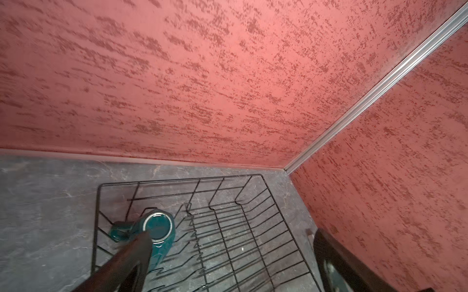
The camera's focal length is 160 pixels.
**Right or left: which way to slide the gripper toward the teal mug @ (158, 227)? Tell me briefly.**
Hmm, left.

**Right or left: which way to slide the gripper toward the dish rack @ (223, 242)? Tell me briefly.**
Hmm, left.

**How far past the fingertips, in the pointing direction, is the dish rack @ (223, 242) (mm)? Tell me briefly.**
242 mm along the approach axis.

